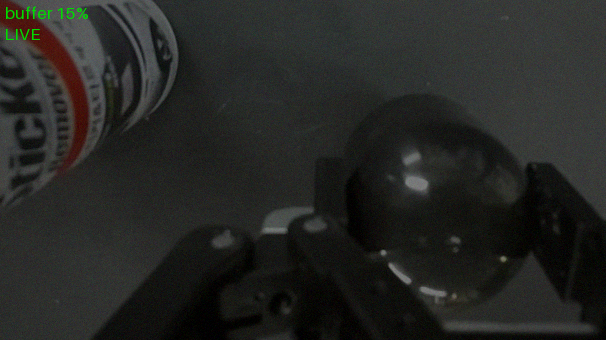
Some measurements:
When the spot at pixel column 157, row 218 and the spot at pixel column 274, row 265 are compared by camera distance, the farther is the spot at pixel column 157, row 218.
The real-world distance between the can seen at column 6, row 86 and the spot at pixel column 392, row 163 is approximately 9 cm.
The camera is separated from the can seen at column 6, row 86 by 11 cm.
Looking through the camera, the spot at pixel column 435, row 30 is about 21 cm away.
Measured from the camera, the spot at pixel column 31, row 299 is 26 cm away.
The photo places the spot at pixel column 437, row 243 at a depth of 15 cm.
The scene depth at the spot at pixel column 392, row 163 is 15 cm.
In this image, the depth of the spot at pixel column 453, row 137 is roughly 15 cm.
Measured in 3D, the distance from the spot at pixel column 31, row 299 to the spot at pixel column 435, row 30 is 20 cm.
